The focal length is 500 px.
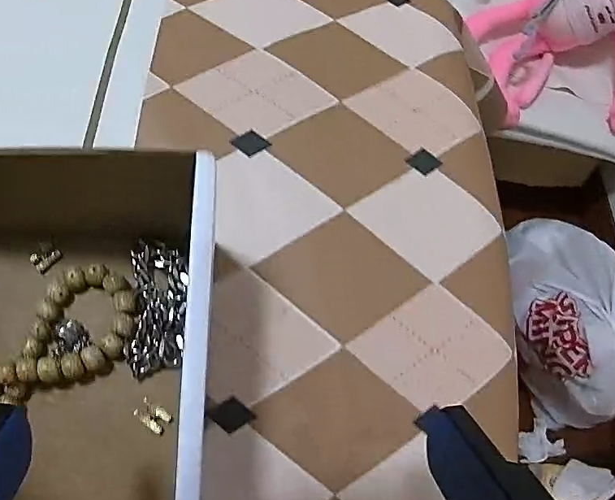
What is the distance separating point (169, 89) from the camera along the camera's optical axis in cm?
23.0

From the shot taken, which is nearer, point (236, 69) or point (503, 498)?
point (503, 498)

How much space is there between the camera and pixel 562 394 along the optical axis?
1.848 feet

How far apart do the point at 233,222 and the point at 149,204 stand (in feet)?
0.161

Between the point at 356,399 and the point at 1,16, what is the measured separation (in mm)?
284

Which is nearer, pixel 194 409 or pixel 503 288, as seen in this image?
pixel 194 409

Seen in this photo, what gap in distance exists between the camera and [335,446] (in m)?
0.185

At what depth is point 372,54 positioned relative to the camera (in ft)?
0.847

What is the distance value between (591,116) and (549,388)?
375 mm

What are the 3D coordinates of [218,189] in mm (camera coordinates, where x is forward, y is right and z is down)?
(215, -38, -27)

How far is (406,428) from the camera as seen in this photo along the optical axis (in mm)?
192

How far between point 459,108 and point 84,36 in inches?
8.07

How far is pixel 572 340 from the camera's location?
504 mm

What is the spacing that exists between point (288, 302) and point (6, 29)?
222mm

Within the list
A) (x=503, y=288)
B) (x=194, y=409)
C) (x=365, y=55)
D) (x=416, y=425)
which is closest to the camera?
(x=194, y=409)

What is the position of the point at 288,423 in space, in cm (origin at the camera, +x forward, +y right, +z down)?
(18.6, -0.6, 6.6)

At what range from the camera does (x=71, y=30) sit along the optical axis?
9.28 inches

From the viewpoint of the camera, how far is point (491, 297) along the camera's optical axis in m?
0.218

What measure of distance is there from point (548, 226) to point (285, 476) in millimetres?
611

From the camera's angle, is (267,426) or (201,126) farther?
(201,126)

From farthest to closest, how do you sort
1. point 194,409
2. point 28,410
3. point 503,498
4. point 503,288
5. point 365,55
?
point 365,55
point 503,288
point 28,410
point 194,409
point 503,498

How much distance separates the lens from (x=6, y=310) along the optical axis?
0.179 m

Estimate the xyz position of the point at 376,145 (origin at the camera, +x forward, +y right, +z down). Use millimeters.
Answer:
(236, 34, -50)
